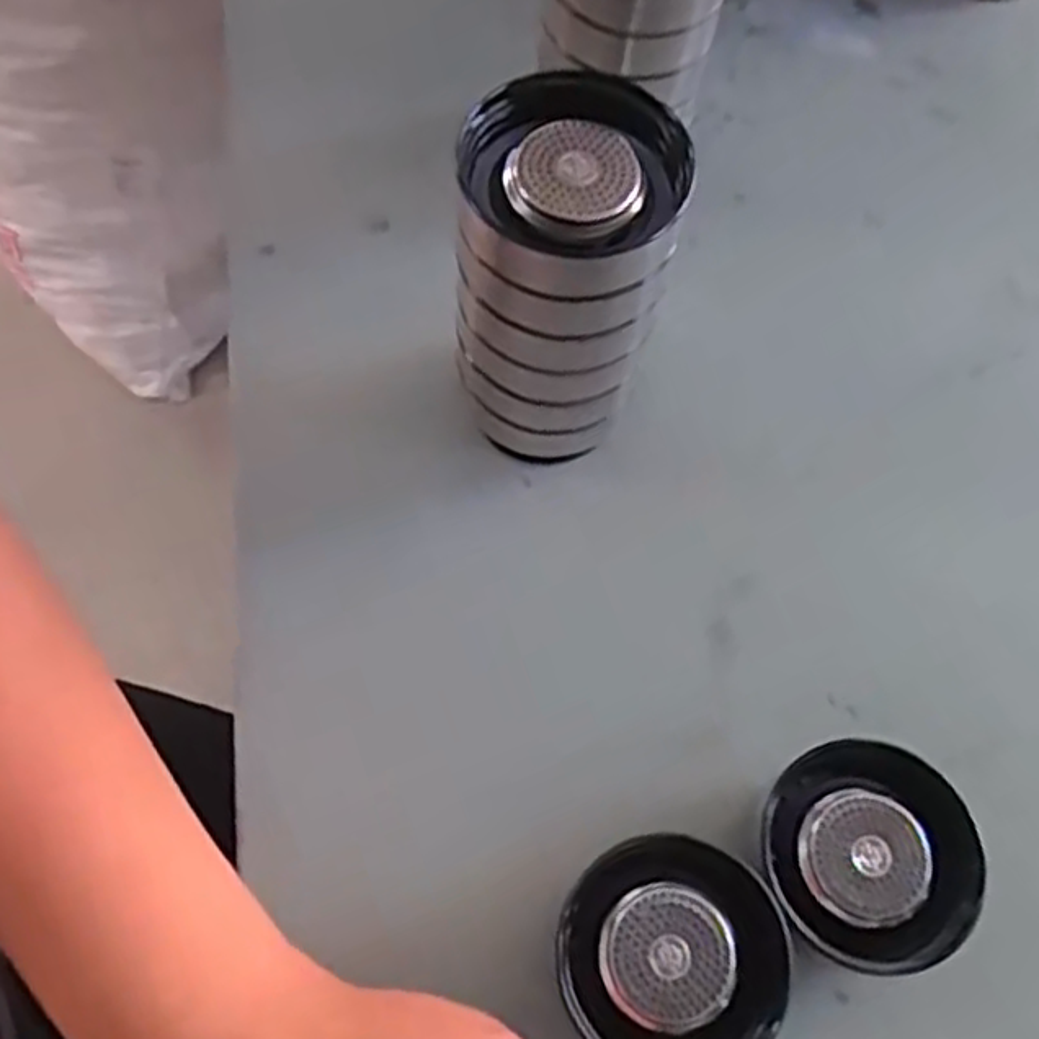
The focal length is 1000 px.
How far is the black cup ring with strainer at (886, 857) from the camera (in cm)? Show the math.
Edges: (869, 739), (871, 975)
Actual span ≈ 7.6 cm
Apparent span = √((871 - 869)² + (975 - 739)²) = 236 px
Distance from the camera = focal length · actual span / apparent span = 1000 · 7.6 / 236 = 32.2 cm
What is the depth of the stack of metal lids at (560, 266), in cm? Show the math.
Edges: (573, 71), (573, 458)
Actual span ≈ 13.1 cm
Apparent span = 458 - 71 = 387 px
Distance from the camera = focal length · actual span / apparent span = 1000 · 13.1 / 387 = 33.9 cm
